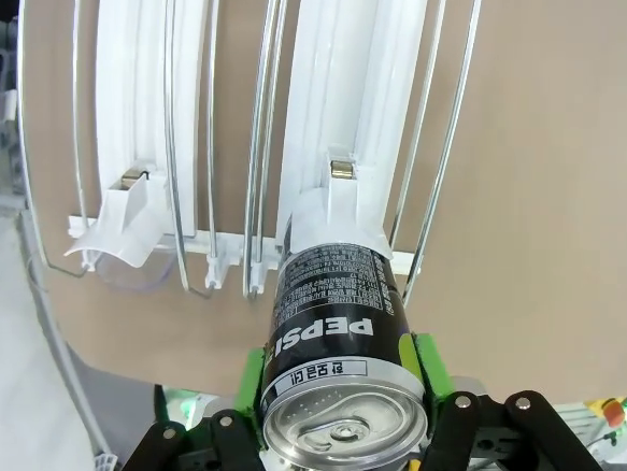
pixel of the can:
(341,340)
the surface at (529,159) camera distance (centimetres):
22.3
extra camera distance the surface at (417,198) compared to the surface at (166,63) (centimetres):
4.4
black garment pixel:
Not in this picture
